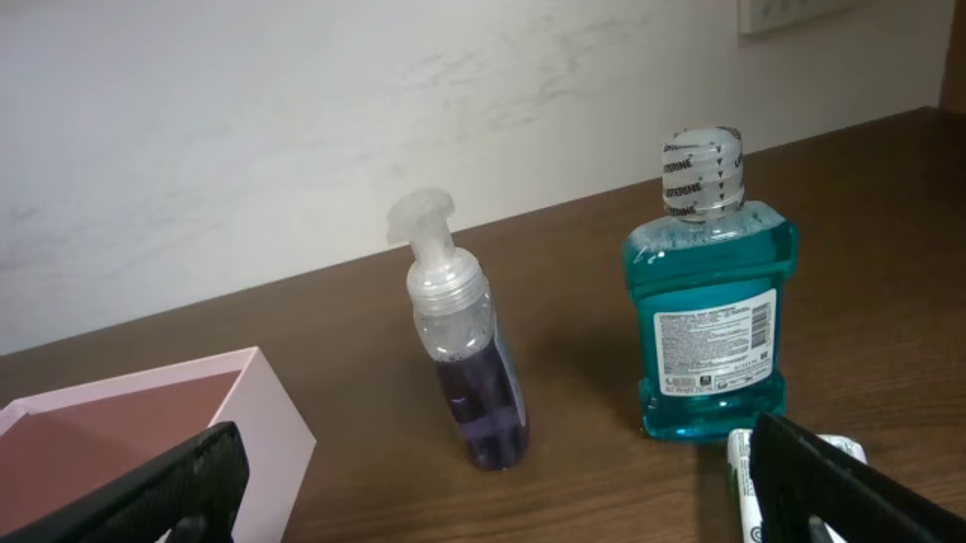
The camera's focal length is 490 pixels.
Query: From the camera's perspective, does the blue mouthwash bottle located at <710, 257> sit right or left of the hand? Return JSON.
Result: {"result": "right"}
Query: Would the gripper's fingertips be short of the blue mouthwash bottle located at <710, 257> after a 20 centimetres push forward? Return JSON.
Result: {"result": false}
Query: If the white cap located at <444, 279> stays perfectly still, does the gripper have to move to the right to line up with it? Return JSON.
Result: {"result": false}
